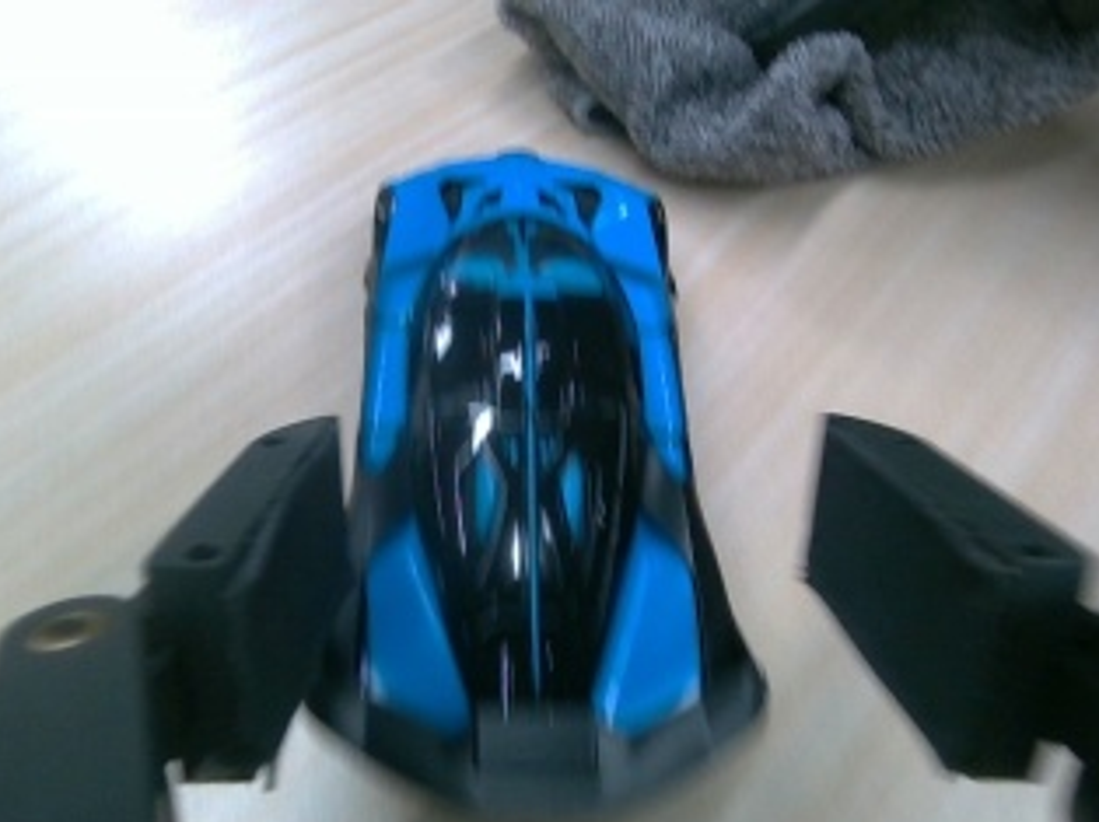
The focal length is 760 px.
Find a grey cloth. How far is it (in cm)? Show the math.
Location: (757, 92)
Endpoints: (554, 90), (1090, 90)
Apparent size = 1090 − 554 = 536 px
Physical size ≈ 14.2 cm
Depth = focal length × physical size / apparent size = 760 × 14.2 / 536 = 20.1 cm
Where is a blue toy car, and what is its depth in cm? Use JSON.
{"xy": [544, 676], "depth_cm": 11.3}
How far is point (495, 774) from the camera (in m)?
0.105
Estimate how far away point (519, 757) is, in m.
0.107
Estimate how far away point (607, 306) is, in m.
0.151
